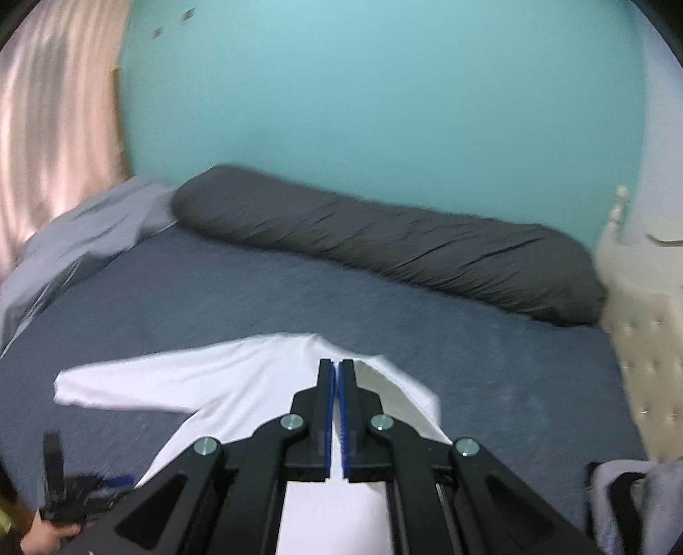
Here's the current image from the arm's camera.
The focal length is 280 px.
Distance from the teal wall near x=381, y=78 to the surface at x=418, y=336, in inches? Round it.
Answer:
34in
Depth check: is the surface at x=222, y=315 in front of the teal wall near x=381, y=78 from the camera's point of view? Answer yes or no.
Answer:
yes
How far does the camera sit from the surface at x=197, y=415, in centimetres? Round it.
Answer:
43cm
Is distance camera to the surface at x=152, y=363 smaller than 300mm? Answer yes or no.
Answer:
no
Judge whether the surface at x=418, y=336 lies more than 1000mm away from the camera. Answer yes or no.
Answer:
no
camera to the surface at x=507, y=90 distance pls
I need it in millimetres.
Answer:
676mm
